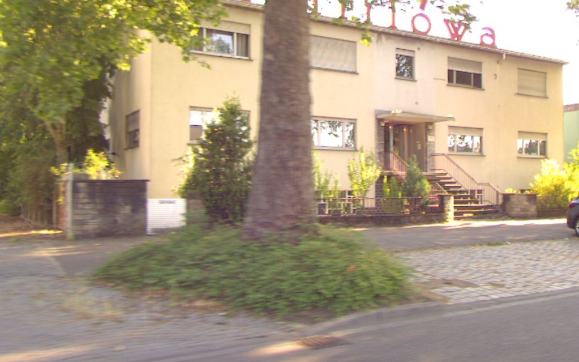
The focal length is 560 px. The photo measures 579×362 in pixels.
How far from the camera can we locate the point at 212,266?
763 centimetres

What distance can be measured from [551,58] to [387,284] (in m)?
27.4

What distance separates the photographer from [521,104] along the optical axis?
29242 mm

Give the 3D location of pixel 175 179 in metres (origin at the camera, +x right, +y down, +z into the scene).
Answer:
(-4.10, -0.05, 20.11)

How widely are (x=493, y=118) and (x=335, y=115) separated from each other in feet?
31.9

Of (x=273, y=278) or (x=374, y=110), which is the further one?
(x=374, y=110)

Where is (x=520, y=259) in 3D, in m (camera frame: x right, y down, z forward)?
(4.60, 1.51, 10.98)

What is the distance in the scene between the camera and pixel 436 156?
85.9 feet

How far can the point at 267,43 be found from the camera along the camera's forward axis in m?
7.76

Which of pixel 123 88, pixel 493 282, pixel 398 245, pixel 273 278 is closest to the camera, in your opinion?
pixel 273 278

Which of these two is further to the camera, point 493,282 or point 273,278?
point 493,282

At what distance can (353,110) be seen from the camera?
23.9 m

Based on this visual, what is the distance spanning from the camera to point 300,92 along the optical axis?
7840 millimetres

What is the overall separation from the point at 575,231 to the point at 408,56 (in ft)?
41.6

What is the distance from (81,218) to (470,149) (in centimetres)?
1970

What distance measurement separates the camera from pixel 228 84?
69.3ft

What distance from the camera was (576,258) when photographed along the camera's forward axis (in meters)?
11.2

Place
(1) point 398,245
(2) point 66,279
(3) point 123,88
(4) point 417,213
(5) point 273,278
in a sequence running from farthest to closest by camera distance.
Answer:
(3) point 123,88
(4) point 417,213
(1) point 398,245
(2) point 66,279
(5) point 273,278

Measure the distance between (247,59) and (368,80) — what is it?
18.9 ft

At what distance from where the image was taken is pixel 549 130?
30.3 metres

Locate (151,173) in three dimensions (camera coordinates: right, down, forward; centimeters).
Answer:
(-483, -26, 1972)

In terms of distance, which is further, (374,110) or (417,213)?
(374,110)

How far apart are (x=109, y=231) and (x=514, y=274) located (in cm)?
962
